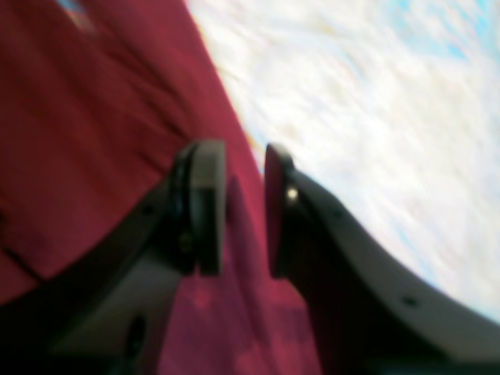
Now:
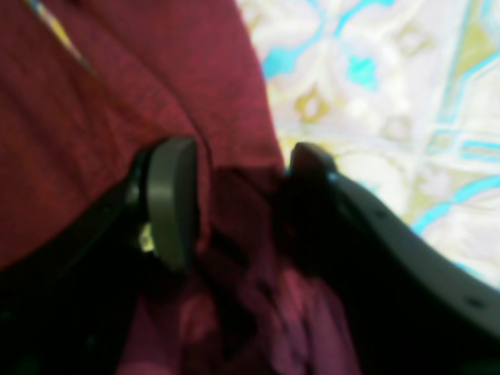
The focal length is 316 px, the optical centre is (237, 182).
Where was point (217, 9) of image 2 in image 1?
out of view
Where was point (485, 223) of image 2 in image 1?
[308, 69]
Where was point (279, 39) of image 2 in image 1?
out of view
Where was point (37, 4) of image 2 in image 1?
out of view
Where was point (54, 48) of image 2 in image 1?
out of view
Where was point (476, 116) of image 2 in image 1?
[295, 3]
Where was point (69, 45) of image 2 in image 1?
out of view
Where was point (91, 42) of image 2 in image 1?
out of view
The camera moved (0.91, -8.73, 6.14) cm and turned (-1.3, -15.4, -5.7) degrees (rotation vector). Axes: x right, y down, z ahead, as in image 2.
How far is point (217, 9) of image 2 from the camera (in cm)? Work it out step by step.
Match in image 1: out of view, so can't triangulate
Depth ≈ 11.5 cm
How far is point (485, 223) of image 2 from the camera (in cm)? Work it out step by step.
Match in image 1: (308, 69)
Lens distortion: small
Without the rotation = (308, 69) rotated by (1.3, 15.4, 5.7) degrees = (420, 61)
Shift in y = 61 - 223 = -162 px
Pixels from centre = 61 - 182 = -121 px
Depth = (focal length * move down - pixels from centre * move ahead) / shift = (316 * (-8.73) - (-121) * 6.14) / (-162) = (-2758.68 - (-742.94)) / (-162) = -2015.74 / (-162) = 12.4 cm
